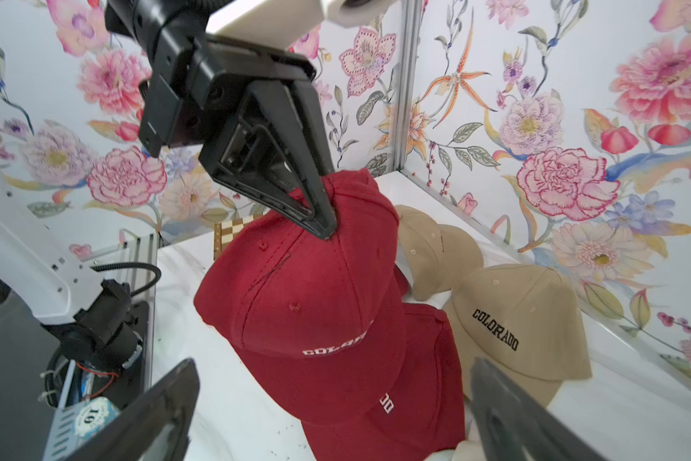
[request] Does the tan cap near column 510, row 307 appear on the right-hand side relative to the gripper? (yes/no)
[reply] yes
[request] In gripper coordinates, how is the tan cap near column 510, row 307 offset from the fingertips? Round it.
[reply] In the end effector's own frame, reaching the tan cap near column 510, row 307 takes a move of 0.26 meters right, 0.20 meters down and 0.24 meters forward.
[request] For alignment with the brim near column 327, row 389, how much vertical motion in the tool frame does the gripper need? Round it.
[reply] Looks like 0.13 meters down.
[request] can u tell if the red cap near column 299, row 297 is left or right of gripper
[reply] Confirmed: left.
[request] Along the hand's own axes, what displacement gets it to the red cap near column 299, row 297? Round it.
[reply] It's 0.02 meters left, 0.02 meters down and 0.06 meters forward.
